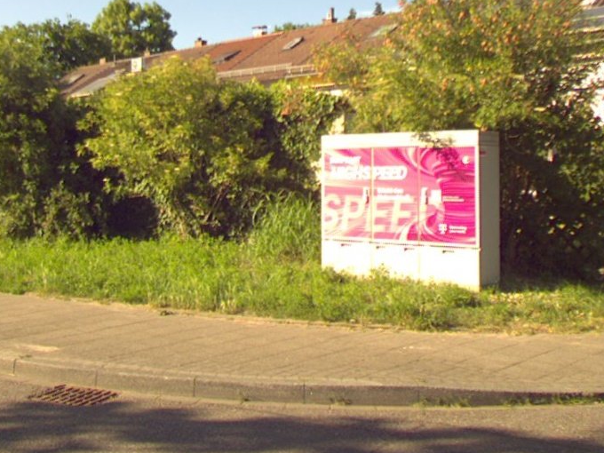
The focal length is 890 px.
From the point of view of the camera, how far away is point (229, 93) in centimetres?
1332

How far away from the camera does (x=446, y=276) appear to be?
32.1ft

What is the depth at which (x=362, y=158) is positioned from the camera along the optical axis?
1032 cm

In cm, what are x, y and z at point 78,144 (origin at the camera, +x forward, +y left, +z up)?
(1564, 404, 143)

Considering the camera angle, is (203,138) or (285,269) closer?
(285,269)

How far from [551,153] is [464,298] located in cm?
209

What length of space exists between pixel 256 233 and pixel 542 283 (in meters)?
4.79

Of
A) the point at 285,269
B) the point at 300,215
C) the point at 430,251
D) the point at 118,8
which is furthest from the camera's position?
the point at 118,8

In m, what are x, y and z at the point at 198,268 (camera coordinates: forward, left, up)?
(10.32, 1.21, -0.48)

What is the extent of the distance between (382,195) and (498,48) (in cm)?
217

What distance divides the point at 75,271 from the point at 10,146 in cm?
458

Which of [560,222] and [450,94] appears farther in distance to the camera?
[560,222]

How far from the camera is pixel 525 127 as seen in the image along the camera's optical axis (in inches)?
399

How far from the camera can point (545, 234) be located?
1067 cm

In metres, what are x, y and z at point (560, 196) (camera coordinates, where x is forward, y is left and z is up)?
(10.72, -2.96, 0.36)

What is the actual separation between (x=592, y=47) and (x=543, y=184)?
5.38 ft

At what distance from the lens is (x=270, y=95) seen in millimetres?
13178

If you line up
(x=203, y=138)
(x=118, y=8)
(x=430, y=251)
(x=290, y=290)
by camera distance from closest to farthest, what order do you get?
(x=290, y=290) < (x=430, y=251) < (x=203, y=138) < (x=118, y=8)

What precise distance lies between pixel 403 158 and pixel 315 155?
2959 millimetres

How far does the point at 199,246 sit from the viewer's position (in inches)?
496

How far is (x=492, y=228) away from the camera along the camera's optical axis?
966 cm

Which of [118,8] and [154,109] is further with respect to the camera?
[118,8]

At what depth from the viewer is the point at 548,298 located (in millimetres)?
9171
